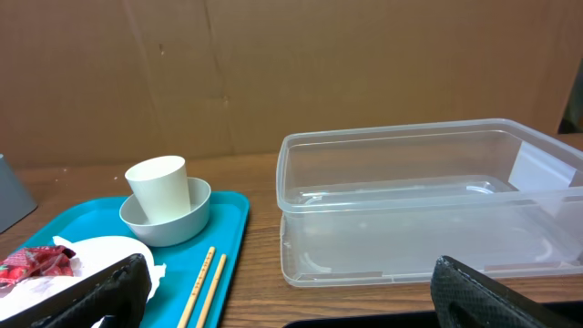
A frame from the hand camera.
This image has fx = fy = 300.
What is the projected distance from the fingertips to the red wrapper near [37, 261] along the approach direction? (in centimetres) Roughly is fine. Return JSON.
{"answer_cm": 18}
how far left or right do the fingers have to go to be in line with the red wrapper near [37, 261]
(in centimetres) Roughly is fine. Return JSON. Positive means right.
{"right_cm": -28}
